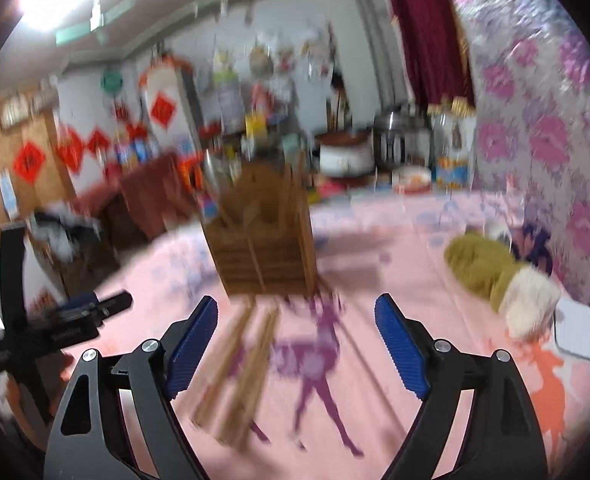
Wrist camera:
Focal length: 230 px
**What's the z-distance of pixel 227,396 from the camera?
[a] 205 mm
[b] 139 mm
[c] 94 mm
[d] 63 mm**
[a]

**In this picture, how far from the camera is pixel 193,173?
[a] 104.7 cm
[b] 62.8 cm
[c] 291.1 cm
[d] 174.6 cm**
[a]

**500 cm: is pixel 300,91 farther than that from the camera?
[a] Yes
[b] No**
[b]

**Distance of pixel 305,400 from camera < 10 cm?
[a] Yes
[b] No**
[b]

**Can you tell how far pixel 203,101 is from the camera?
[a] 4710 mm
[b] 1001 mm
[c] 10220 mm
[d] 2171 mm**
[d]

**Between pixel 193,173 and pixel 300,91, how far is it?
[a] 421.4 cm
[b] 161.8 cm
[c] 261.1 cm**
[b]

